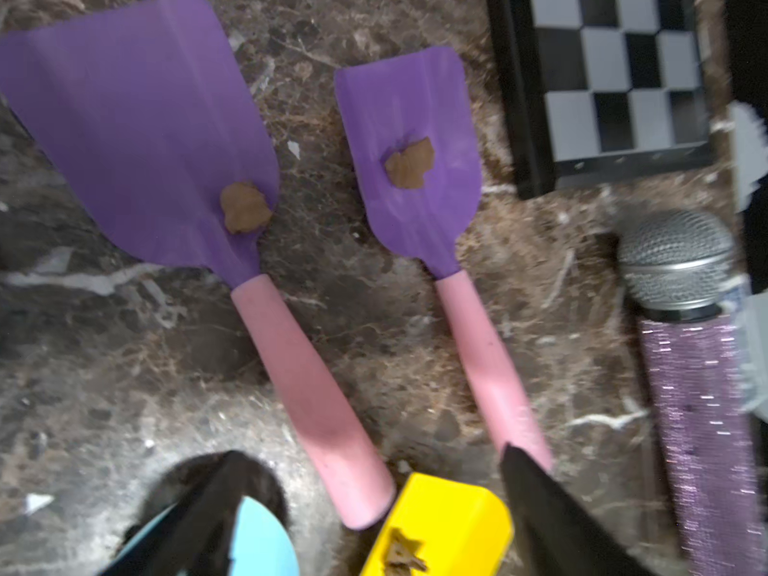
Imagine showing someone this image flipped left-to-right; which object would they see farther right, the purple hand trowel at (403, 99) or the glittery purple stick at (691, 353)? the purple hand trowel
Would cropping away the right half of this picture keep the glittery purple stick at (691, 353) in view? no
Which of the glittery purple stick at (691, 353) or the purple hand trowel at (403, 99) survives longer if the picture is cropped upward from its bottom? the purple hand trowel
